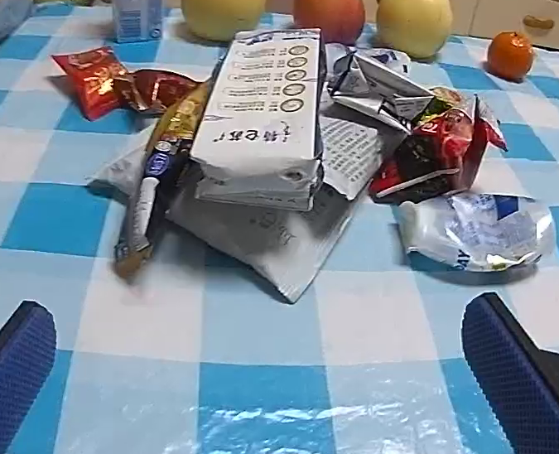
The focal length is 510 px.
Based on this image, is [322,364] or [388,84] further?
[388,84]

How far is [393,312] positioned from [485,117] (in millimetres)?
144

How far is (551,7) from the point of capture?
57.63 inches

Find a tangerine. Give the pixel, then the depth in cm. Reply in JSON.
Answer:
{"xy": [508, 55], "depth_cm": 46.9}

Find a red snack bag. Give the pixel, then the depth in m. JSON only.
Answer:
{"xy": [437, 151], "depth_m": 0.284}

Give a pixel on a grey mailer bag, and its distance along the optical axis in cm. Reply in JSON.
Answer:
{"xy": [274, 231], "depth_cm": 25.8}

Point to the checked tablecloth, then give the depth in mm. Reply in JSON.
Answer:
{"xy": [348, 408], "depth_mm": 209}

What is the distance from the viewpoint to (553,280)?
277mm

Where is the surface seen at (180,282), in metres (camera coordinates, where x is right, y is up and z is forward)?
(-0.049, -0.028, 0.248)

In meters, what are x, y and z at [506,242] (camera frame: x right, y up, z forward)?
(0.130, -0.012, 0.271)

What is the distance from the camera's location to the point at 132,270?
9.75 inches

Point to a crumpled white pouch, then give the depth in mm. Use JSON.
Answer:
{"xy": [481, 231], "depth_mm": 275}

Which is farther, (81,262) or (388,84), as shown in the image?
(388,84)

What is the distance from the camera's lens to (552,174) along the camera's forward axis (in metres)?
0.361

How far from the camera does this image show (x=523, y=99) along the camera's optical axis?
453 millimetres

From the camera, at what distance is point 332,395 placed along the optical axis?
212mm

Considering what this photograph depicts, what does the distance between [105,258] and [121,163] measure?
2.32 inches

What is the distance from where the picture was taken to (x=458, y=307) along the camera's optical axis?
0.839ft

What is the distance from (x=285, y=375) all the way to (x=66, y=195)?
0.164 metres

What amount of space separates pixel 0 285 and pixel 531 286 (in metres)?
0.289

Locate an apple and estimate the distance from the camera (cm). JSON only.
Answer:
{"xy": [330, 9], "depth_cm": 44.4}

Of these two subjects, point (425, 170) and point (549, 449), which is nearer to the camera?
point (549, 449)

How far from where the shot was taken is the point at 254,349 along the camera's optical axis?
0.739 ft
